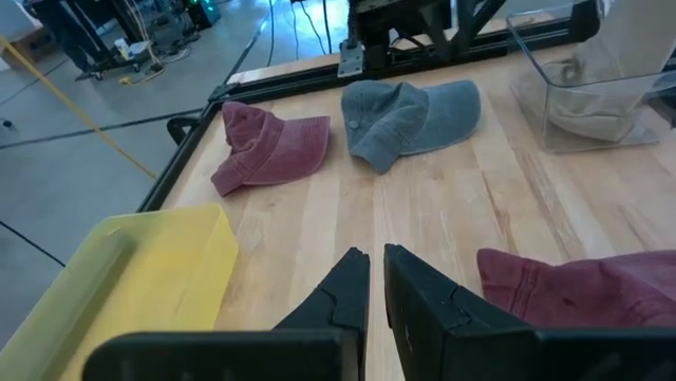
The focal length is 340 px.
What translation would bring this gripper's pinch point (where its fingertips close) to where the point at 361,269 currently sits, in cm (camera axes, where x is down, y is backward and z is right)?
(0.0, 2.5, -0.5)

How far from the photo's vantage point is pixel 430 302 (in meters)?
0.067

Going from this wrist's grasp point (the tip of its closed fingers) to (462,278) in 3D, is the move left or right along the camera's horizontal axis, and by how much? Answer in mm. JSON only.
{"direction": "right", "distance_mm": 111}

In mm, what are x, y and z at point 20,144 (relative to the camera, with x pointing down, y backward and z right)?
(-470, -3206, -3033)

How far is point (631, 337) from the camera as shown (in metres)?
0.035

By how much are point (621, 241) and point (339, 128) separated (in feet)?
1.344

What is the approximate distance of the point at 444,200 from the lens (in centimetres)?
41.9

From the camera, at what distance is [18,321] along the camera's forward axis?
63.35 inches

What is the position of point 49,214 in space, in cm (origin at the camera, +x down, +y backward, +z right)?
(13.3, -223.5, -192.7)

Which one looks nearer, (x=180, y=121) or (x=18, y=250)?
(x=180, y=121)

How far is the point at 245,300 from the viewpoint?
38.3 centimetres

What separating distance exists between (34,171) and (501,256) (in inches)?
141.31

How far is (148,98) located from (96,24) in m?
1.541

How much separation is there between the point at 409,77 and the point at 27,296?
7.060 feet

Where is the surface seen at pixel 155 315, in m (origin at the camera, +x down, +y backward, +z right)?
(0.142, -0.396, -0.216)

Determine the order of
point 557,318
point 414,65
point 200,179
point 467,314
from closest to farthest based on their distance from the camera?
point 467,314 → point 557,318 → point 200,179 → point 414,65

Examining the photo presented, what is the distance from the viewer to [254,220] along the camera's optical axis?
47.3 cm

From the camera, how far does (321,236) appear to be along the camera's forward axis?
42.4cm

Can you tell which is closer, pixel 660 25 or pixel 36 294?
pixel 660 25

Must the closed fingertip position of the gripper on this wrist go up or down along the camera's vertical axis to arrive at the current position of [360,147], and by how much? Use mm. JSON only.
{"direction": "up", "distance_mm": 84}

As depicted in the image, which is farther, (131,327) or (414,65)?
(414,65)

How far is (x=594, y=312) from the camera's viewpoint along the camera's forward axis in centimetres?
26.5

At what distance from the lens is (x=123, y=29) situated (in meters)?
4.096

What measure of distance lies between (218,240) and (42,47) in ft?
21.688

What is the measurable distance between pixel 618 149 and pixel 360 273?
1.558 feet

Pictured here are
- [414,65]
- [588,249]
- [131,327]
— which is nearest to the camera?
[588,249]

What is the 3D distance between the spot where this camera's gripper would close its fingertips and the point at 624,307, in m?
0.240
